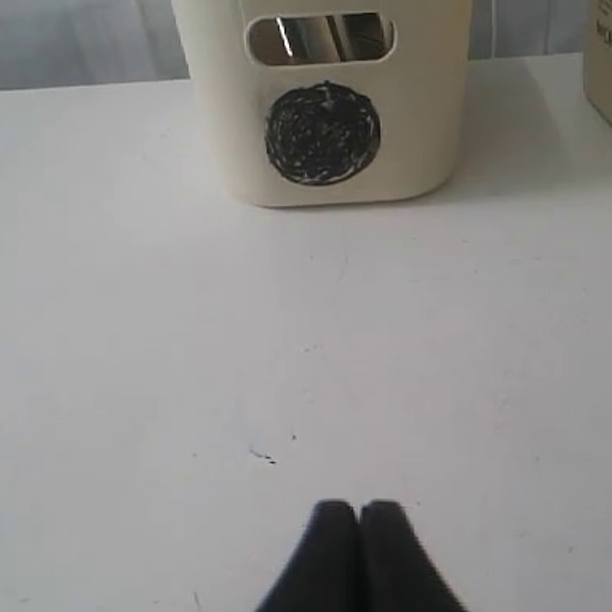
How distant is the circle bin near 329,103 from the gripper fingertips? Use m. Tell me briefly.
Distance from the claw tips to the circle bin near 329,103 is estimated at 0.362 m.
